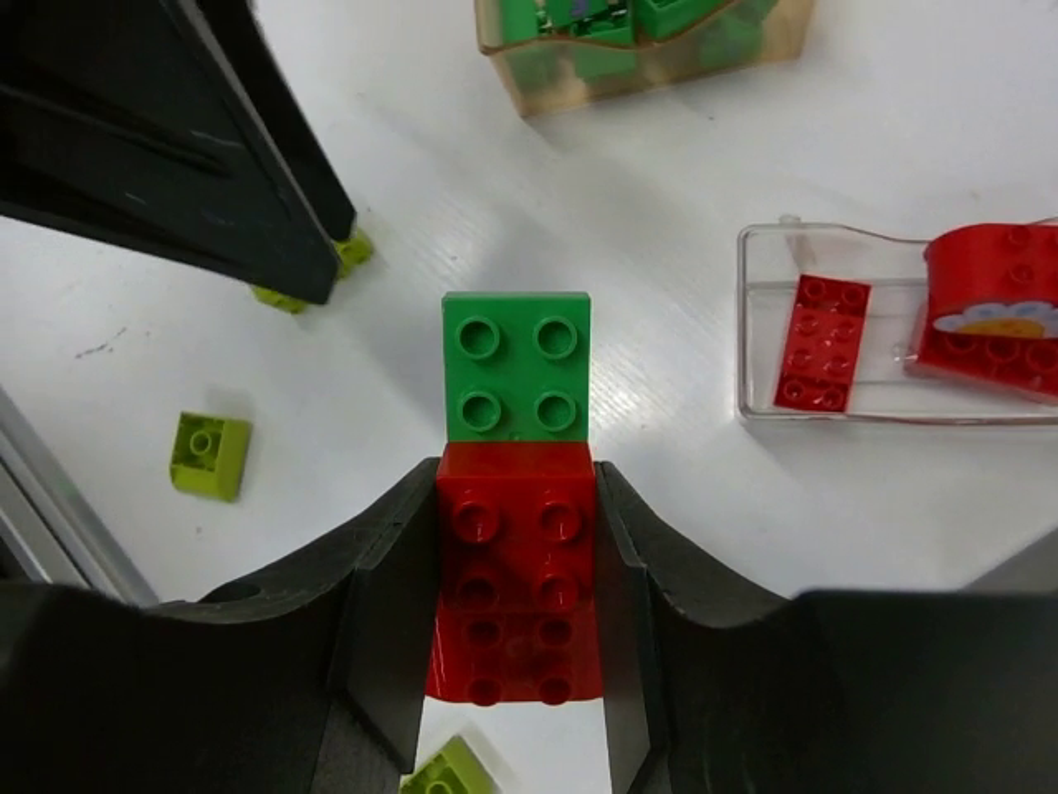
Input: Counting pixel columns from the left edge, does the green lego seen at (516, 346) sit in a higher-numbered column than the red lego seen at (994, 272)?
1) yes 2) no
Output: 2) no
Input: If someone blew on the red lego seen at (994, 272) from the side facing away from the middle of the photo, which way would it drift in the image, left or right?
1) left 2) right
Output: 1) left
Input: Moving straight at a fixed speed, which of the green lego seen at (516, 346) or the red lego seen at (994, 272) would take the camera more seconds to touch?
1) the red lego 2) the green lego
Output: 1) the red lego
